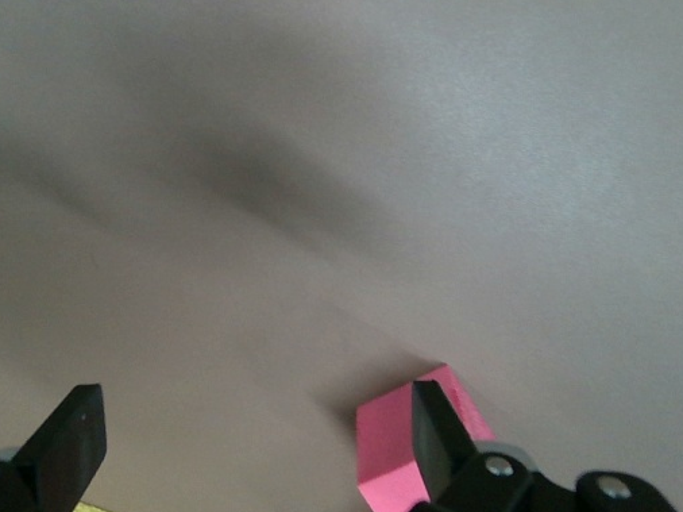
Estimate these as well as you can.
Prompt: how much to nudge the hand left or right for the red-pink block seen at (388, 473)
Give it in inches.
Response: Right by 2.2 in

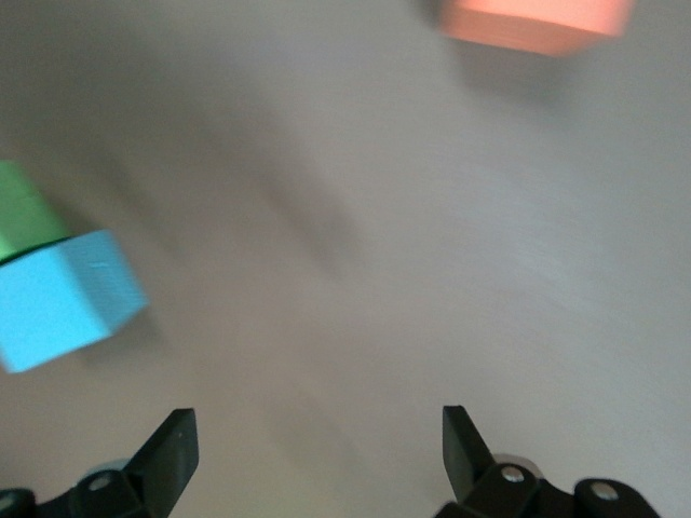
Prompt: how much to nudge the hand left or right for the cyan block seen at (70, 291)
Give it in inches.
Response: Left by 5.8 in

